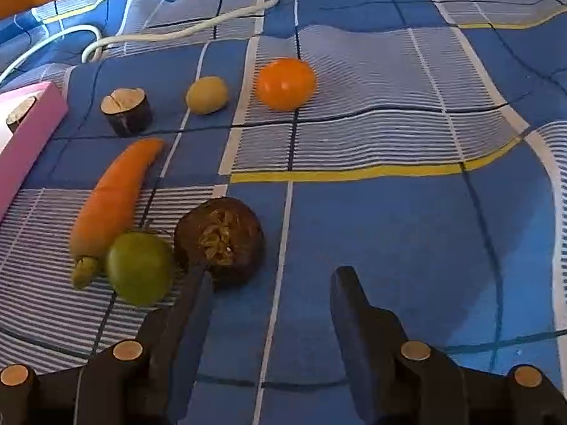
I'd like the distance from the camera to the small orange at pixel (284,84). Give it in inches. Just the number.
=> 9.2
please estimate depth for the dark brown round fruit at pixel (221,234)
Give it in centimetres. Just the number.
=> 16.3
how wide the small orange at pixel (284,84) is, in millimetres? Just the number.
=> 38
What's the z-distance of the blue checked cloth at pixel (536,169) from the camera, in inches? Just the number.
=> 6.3
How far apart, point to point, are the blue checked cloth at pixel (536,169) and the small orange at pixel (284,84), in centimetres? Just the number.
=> 15.3
